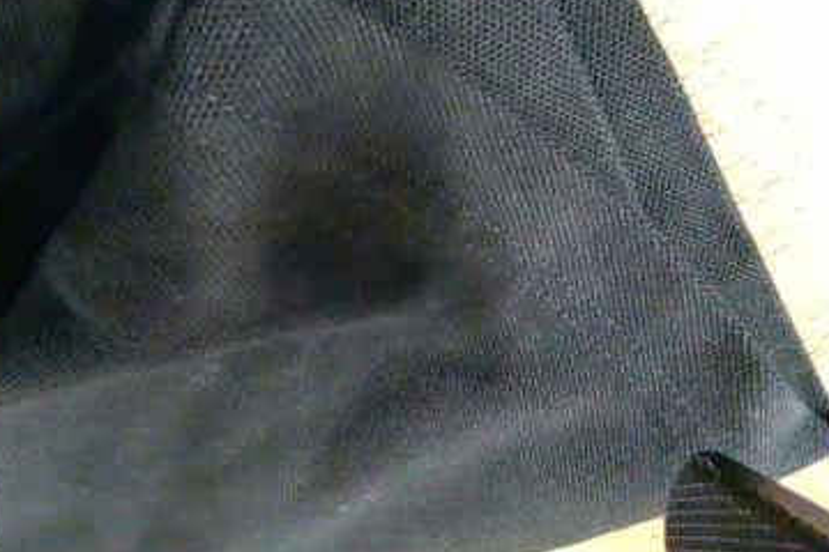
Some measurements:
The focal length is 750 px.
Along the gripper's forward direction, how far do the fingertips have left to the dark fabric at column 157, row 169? 20 mm
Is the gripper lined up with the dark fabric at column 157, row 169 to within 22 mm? No
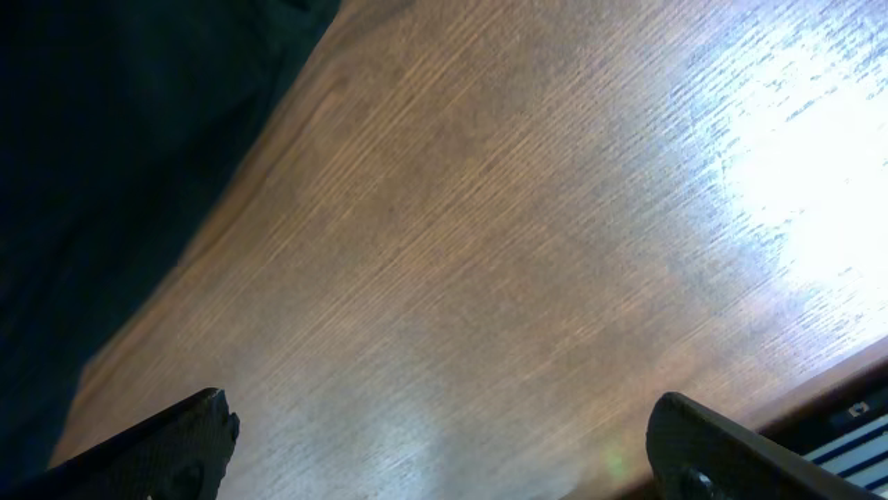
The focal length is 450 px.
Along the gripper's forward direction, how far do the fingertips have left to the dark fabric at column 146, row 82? 140 mm
